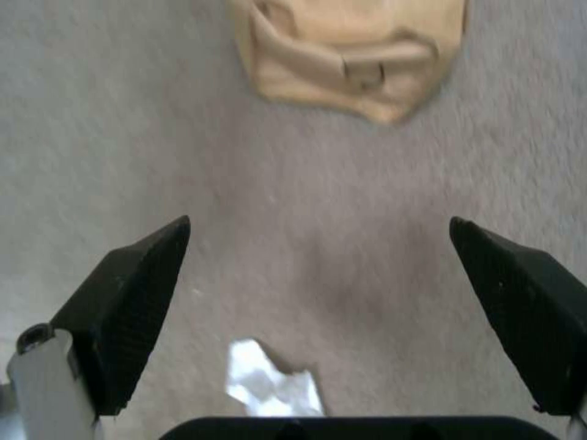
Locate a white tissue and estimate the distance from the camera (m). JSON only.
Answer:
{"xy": [273, 385], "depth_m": 0.233}

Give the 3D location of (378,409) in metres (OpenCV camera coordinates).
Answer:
(0.067, 0.109, 0.228)

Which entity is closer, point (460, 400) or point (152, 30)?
point (460, 400)

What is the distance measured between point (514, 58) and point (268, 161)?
0.227 m

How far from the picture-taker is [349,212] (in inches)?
9.80

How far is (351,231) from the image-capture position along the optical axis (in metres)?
0.247

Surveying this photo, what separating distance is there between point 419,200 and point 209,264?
18.0 centimetres

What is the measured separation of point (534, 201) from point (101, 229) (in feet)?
1.282

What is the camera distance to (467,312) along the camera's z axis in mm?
231

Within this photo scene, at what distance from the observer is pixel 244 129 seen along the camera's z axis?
0.875 feet

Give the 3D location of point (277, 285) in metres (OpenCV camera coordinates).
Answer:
(-0.012, 0.039, 0.240)

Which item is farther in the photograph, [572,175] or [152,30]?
[152,30]

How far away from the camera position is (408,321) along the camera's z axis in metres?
0.233

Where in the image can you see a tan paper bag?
[351,55]

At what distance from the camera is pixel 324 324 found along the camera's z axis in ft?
0.772

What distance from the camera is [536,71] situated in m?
0.252

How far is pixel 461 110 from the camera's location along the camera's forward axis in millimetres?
255

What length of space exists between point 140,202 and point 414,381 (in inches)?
10.56

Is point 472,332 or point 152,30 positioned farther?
point 152,30
